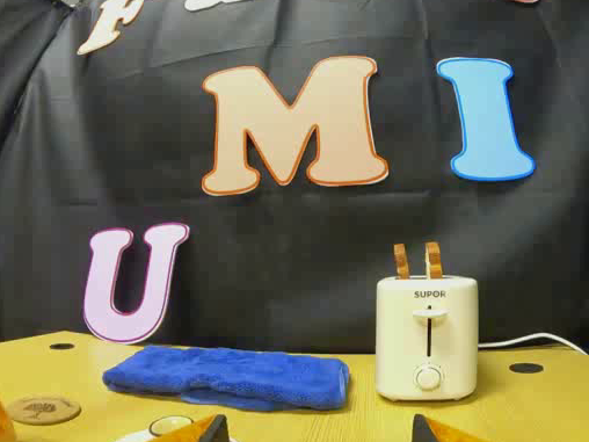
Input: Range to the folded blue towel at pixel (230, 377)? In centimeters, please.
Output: 43.0 centimeters.
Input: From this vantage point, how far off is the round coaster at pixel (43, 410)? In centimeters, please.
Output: 30.8 centimeters.
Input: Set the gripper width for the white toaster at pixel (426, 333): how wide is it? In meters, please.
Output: 0.123 meters.
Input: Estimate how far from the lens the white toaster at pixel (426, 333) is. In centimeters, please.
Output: 41.8 centimeters.
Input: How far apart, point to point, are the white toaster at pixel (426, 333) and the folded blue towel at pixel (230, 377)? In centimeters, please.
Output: 24.7 centimeters.
